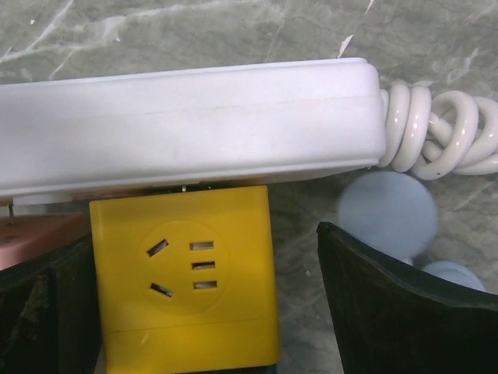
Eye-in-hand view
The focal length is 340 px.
[request] Suppose the picture is mirrored left-to-right. Is the yellow cube at x=184, y=252 then to the right or left of the white power strip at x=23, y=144?
[reply] left
[request] Which way should I push the white power strip to get it closer to the yellow cube at x=184, y=252: left or right, from the camera's view?
[reply] right
[request] Cropping away the upper part of the picture bit by bit, which of the yellow cube at x=184, y=252 or the white power strip is the last to remain?
[reply] the yellow cube
[request] If a banner gradually covered the image from the bottom up, which of the white power strip or the yellow cube at x=184, y=252 would be hidden first?
[reply] the yellow cube
